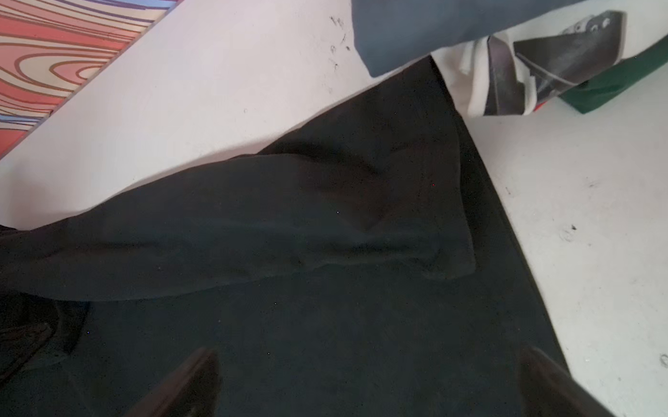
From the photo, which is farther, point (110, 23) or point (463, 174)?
point (110, 23)

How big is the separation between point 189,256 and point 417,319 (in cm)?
20.5

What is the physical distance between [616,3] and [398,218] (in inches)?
5.63

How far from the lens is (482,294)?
0.199 metres

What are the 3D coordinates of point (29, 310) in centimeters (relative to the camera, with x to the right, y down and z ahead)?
(-33.9, 10.4, 40.9)

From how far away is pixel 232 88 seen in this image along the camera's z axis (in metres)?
0.328

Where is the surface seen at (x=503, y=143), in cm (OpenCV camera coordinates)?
(11.3, -4.1, 20.1)

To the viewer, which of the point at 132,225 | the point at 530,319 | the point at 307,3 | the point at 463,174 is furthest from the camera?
the point at 132,225

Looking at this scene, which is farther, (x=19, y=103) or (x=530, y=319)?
(x=19, y=103)

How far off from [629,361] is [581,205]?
0.260ft

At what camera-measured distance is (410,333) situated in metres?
0.218

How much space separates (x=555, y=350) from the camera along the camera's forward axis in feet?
0.583

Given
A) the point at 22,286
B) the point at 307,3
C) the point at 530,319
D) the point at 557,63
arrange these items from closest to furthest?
1. the point at 557,63
2. the point at 530,319
3. the point at 307,3
4. the point at 22,286

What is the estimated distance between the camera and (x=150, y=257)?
1.064ft

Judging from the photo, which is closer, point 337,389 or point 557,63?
point 557,63

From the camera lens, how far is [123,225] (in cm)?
33.6

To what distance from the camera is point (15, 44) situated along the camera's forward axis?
1.406 feet

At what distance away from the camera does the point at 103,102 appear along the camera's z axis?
0.433 m

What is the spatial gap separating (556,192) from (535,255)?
38mm

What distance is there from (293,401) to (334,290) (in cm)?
8.1

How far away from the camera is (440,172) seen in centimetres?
19.9

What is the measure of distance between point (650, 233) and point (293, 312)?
9.24 inches

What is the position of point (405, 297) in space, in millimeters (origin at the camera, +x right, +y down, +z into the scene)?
(50, 56, 222)
